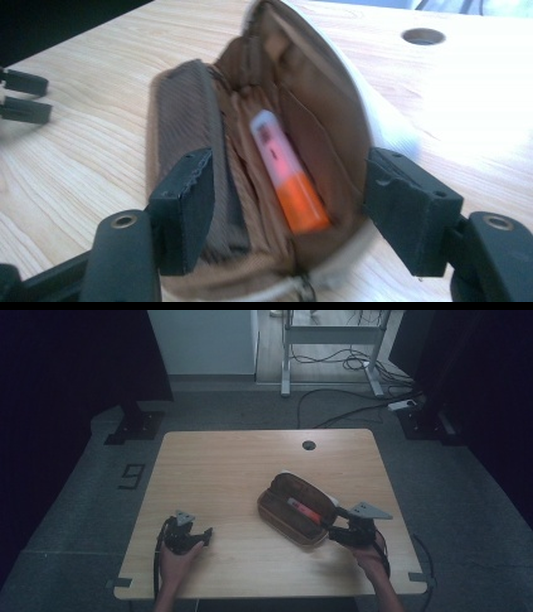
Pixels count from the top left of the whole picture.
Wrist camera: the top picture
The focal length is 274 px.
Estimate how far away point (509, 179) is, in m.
0.19
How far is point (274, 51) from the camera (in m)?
0.22
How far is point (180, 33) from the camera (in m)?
0.46
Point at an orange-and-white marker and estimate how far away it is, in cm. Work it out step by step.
Location: (285, 173)
Edges: (270, 179), (300, 166)
Size in pixels = √((300 - 270)² + (179 - 166)²) = 33 px
Real size ≈ 2.4 cm
Depth = focal length × real size / size in pixels = 274 × 2.4 / 33 = 19.9 cm
